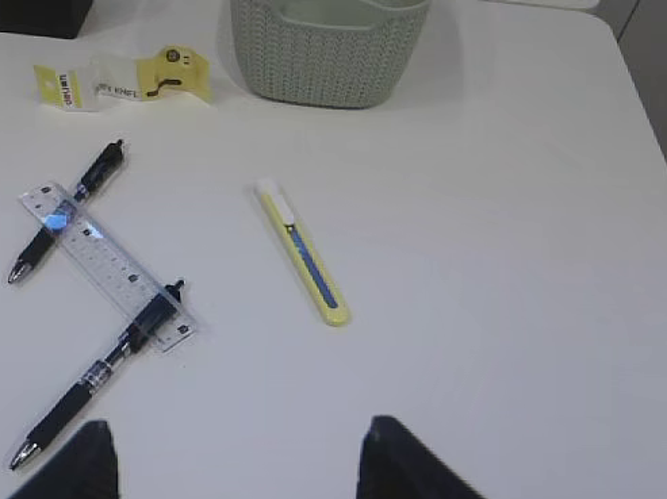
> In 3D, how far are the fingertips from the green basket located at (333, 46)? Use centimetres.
My estimate: 42.3 cm.
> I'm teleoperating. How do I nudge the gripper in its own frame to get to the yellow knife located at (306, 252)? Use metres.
It's 0.052 m to the right, 0.077 m down and 0.303 m forward in the gripper's frame.
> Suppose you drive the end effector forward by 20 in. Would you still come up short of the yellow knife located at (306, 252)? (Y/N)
N
